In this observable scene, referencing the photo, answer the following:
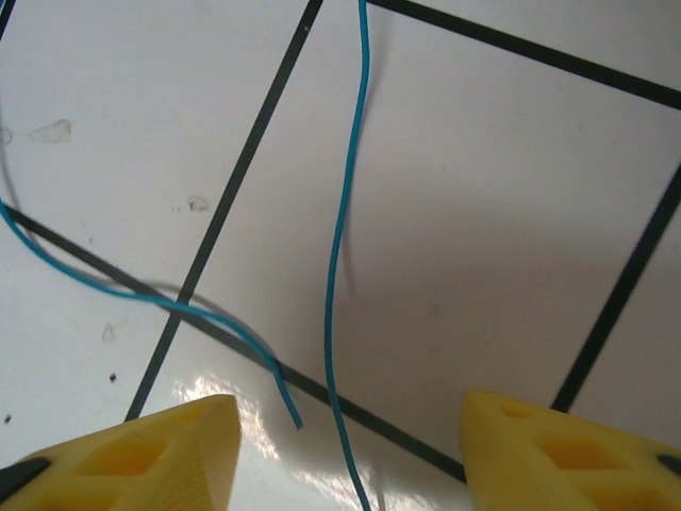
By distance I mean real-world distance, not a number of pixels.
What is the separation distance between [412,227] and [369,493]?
0.227ft

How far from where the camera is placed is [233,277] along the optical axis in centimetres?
11.7

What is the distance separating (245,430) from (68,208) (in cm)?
8.7

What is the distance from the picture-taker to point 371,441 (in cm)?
10.8

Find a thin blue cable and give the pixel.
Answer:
(336, 245)

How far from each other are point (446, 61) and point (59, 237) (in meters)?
0.12

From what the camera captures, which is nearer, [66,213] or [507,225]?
[507,225]

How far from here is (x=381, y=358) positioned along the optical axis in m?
0.11

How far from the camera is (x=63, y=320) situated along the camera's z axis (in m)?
0.13

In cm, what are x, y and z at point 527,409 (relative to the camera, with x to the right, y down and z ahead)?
(3.6, 2.9, 8.0)

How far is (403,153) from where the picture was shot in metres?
0.11

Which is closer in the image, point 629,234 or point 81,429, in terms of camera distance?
point 629,234

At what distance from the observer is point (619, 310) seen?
9.5 cm

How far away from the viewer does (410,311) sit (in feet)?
0.35

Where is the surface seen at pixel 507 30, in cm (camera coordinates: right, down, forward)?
(4.1, -5.6, 10.2)

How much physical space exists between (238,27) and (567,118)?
9.1 cm

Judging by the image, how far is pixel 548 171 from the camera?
0.10 metres

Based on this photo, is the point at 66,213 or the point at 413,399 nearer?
the point at 413,399
